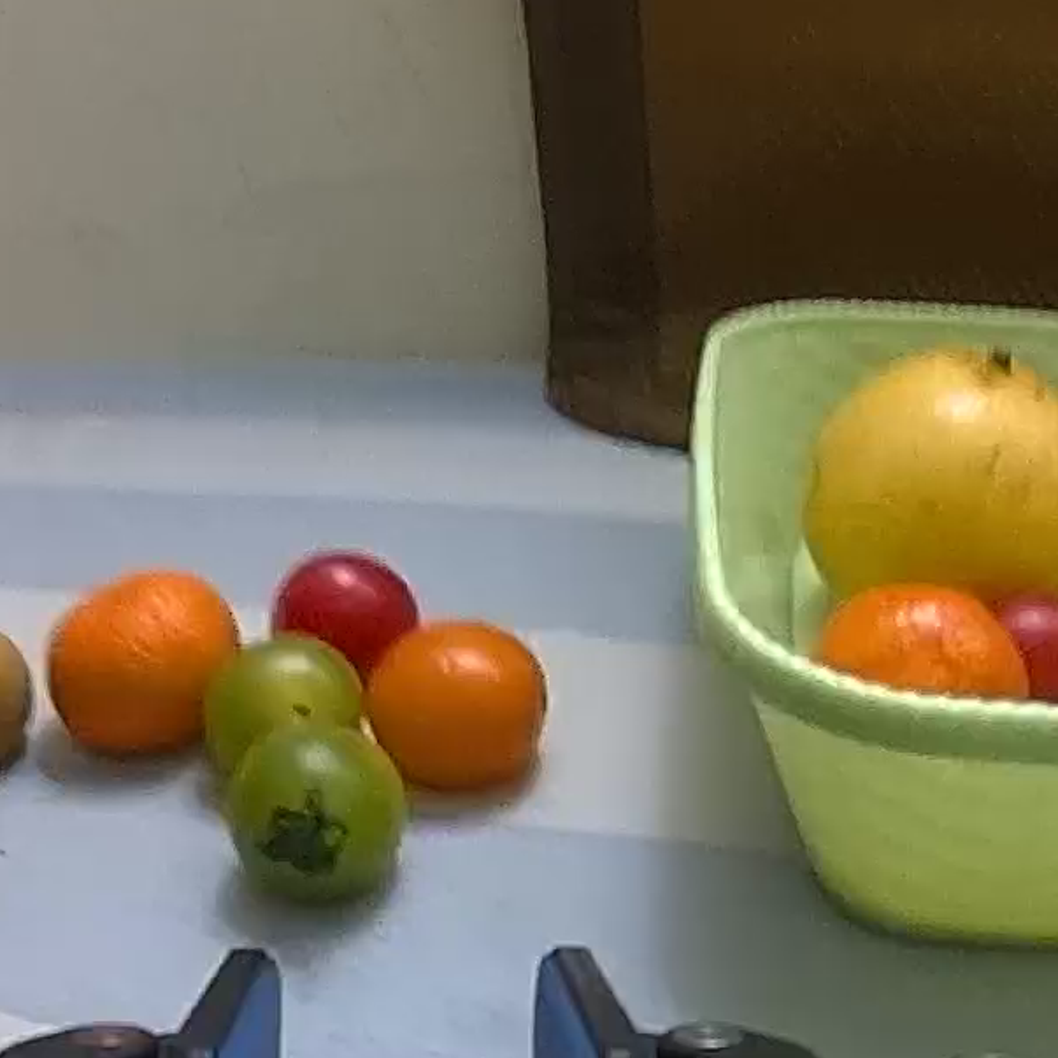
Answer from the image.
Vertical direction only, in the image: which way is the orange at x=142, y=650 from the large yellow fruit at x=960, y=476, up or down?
down
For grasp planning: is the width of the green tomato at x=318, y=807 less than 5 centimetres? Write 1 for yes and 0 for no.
1
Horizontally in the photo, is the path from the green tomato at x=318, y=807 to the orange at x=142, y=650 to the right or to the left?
left
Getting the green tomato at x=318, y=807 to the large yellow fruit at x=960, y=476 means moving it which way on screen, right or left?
right
